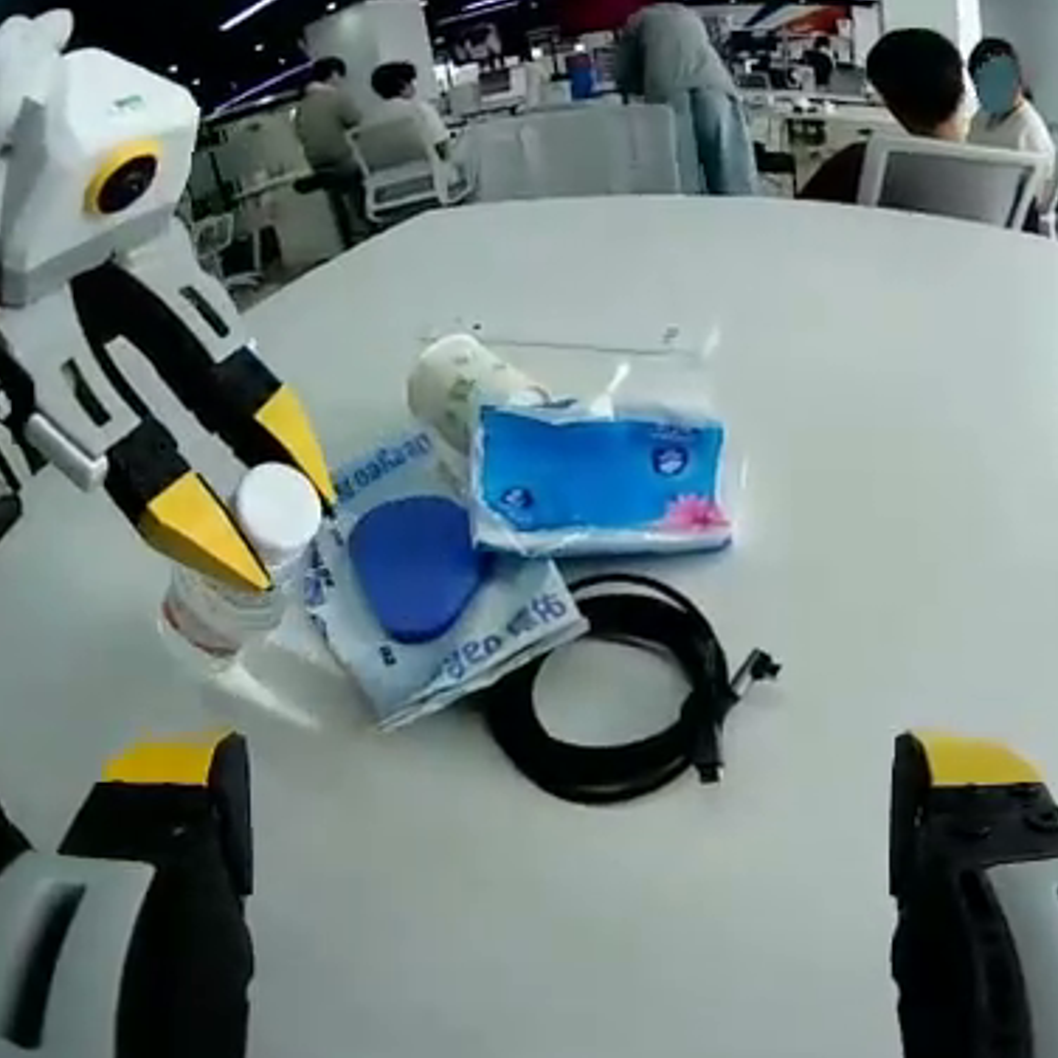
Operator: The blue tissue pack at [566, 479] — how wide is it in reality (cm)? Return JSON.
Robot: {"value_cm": 7.5}
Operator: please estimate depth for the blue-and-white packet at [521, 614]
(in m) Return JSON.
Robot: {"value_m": 0.288}
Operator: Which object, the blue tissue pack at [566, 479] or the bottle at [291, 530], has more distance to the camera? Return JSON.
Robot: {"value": "blue tissue pack"}
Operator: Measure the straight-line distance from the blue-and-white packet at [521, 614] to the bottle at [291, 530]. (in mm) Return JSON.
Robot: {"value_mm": 132}
